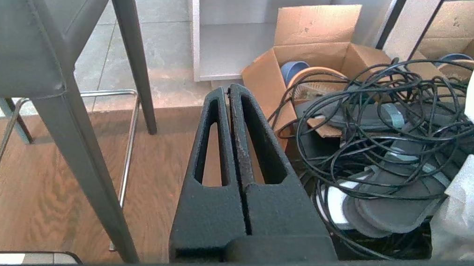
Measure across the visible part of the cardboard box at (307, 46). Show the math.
Actual size ~ 36.0 cm
Opposite edges: (242, 76), (354, 26)
Size in pixels = sqrt((354 - 242)**2 + (76 - 26)**2) = 123 px
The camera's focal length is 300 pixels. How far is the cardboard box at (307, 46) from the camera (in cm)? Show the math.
Depth = focal length * actual size / size in pixels = 300 * 36.0 / 123 = 87.8 cm
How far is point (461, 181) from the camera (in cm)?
40.1
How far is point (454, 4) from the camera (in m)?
0.861
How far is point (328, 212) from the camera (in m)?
0.478
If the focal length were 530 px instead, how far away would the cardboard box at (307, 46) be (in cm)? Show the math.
Depth = focal length * actual size / size in pixels = 530 * 36.0 / 123 = 155.1 cm
